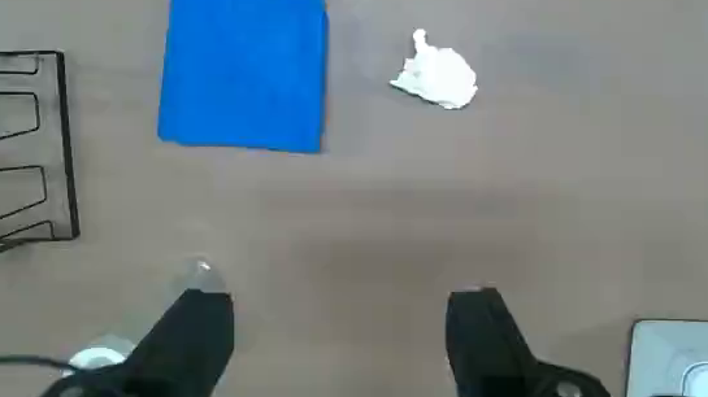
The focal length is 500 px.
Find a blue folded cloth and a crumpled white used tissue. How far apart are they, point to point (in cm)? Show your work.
Blue folded cloth: at (244, 60), depth ~ 56.3 cm
Crumpled white used tissue: at (437, 77), depth ~ 57.2 cm
Offset in the image plane ~ 21.7 cm
Depth offset = 57.2 - 56.3 = 0.9 cm
Distance = sqrt(offset in the image plane**2 + depth offset**2) = sqrt(21.7**2 + 0.9**2) = 21.7 cm
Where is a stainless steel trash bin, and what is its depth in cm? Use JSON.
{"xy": [707, 363], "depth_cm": 50.4}
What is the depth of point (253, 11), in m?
0.56
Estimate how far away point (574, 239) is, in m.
0.61
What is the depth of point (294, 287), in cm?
61.6
